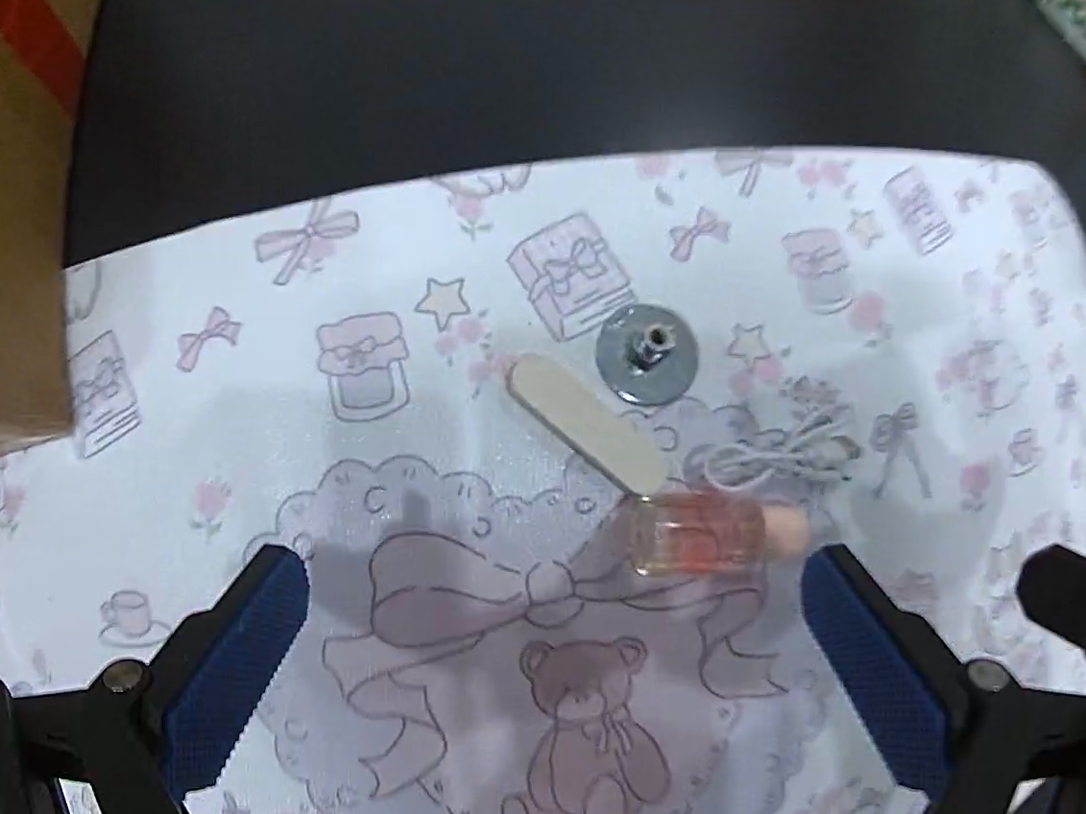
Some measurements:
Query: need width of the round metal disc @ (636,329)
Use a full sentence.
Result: To grasp the round metal disc @ (636,329), the gripper must open about 3.9 cm.
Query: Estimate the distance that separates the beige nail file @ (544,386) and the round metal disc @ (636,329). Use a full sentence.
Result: A string stretched from the beige nail file @ (544,386) to the round metal disc @ (636,329) would measure 4.2 cm.
